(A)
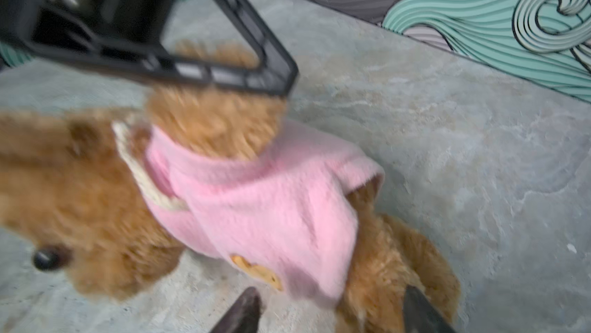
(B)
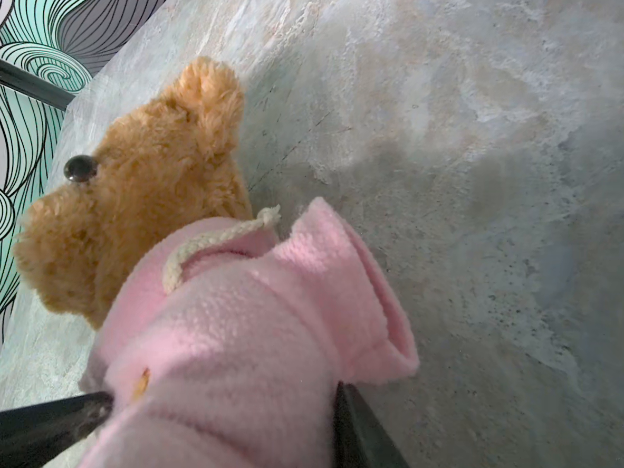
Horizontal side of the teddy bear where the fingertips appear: right
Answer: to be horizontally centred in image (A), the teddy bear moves right.
